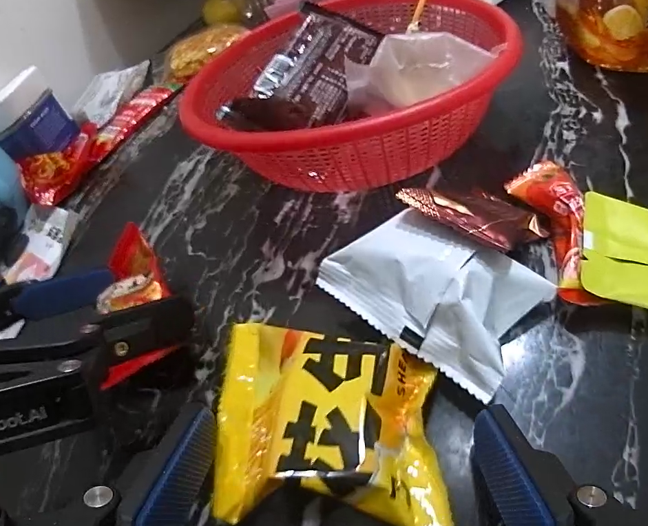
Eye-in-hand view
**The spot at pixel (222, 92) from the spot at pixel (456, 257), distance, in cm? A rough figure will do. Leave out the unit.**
18

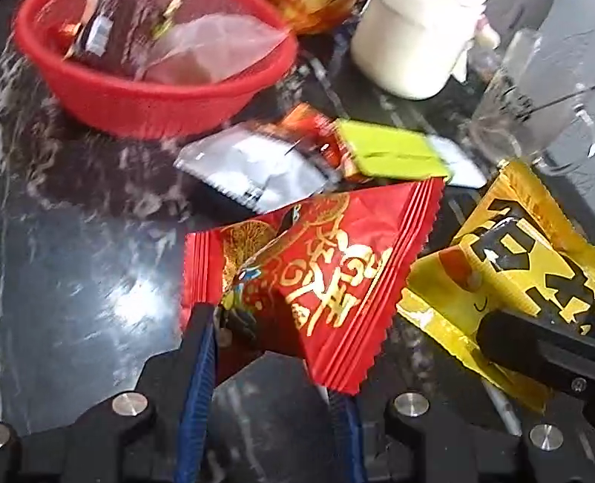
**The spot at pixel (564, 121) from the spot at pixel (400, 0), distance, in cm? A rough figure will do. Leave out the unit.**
17

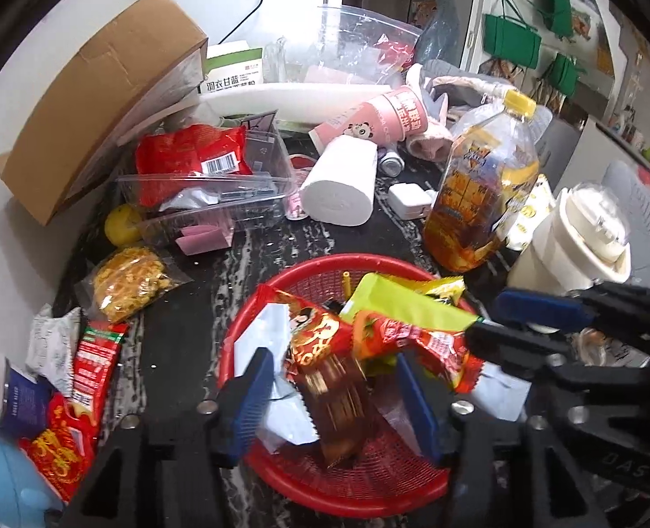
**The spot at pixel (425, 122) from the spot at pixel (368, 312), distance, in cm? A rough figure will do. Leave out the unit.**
35

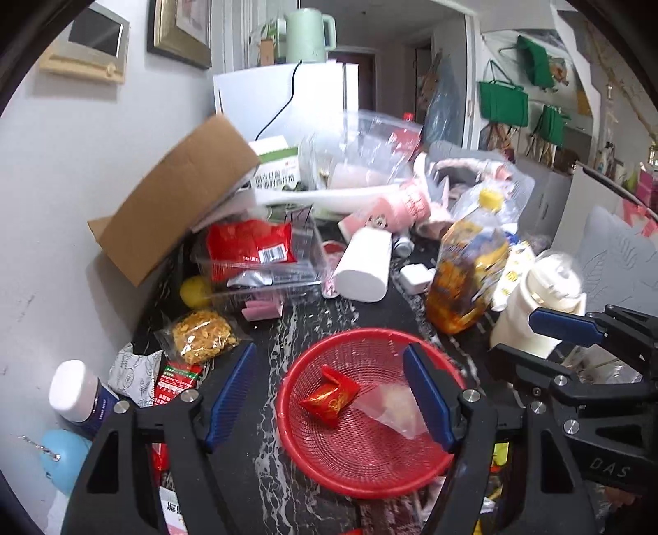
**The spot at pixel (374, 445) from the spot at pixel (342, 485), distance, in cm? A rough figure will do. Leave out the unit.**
8

